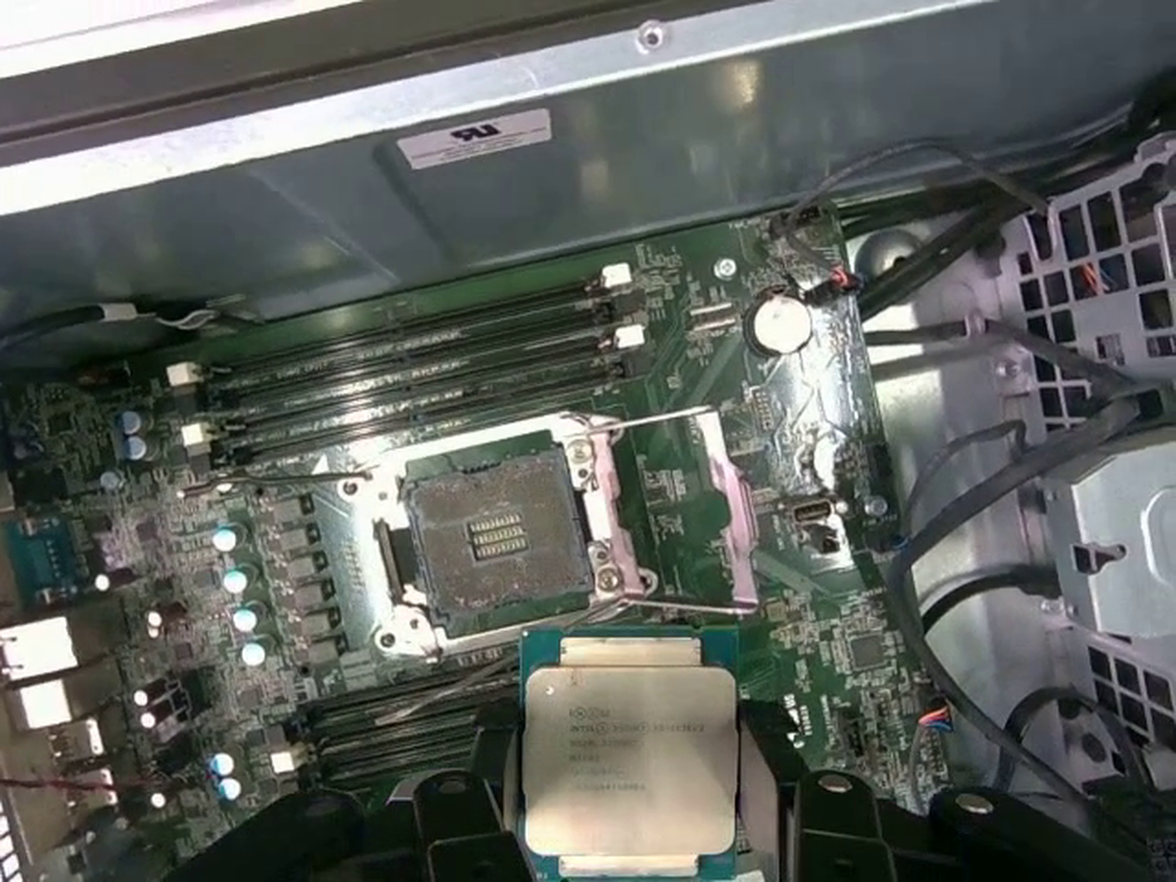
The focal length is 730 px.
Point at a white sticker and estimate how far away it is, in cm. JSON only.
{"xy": [474, 138], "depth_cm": 14.6}
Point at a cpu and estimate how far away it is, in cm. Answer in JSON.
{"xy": [629, 761], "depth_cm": 14.1}
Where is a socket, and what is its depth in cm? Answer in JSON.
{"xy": [498, 541], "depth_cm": 25.9}
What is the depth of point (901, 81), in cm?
16.0
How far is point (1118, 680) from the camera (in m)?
0.26
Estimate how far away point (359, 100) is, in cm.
10.9
